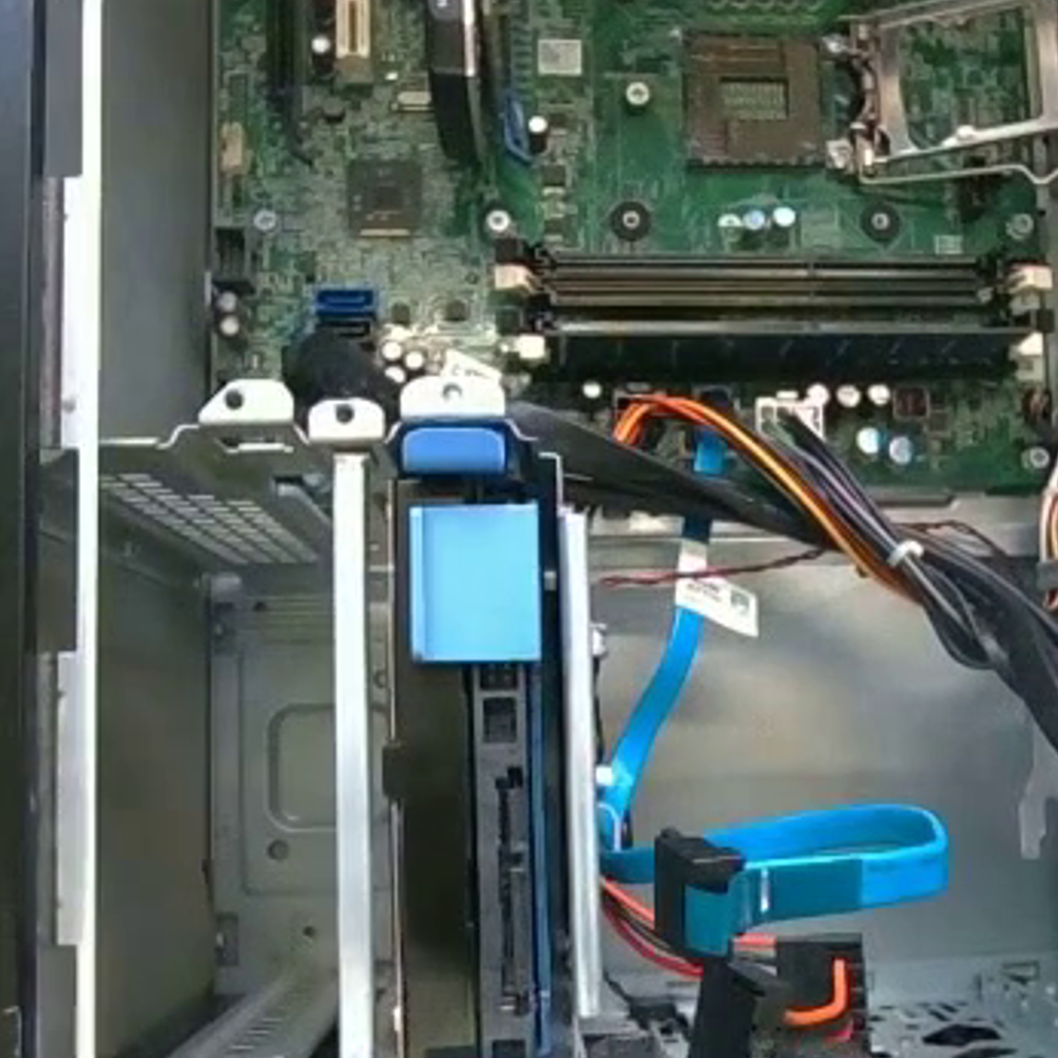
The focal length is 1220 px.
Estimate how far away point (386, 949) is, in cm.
20.0
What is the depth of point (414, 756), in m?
0.203
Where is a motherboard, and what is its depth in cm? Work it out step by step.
Position in the image: (542, 133)
Opposite edges: (218, 184), (1038, 184)
Span in pixels = 1038 - 218 = 820 px
Real span ≈ 24.3 cm
Depth = focal length · real span / span in pixels = 1220 · 24.3 / 820 = 36.2 cm
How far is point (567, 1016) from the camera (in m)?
0.210
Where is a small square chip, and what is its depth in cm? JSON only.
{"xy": [386, 188], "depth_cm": 35.0}
